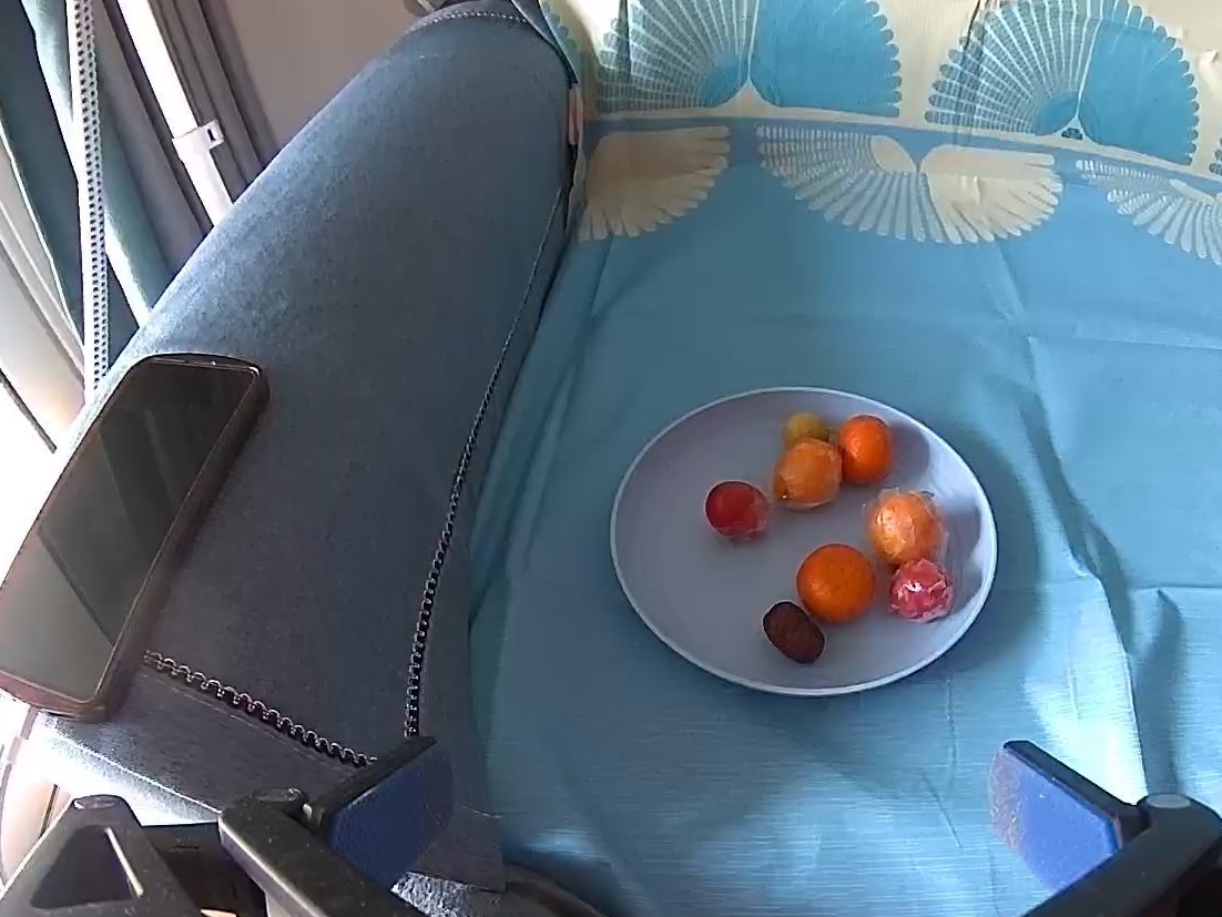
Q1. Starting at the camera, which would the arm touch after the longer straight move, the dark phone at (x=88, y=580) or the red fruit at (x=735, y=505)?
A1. the red fruit

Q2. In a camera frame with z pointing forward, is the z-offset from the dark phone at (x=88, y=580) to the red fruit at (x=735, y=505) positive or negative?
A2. positive

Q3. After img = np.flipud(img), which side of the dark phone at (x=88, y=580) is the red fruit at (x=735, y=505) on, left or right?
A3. right

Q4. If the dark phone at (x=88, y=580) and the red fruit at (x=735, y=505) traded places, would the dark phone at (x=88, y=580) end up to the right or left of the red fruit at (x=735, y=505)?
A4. right

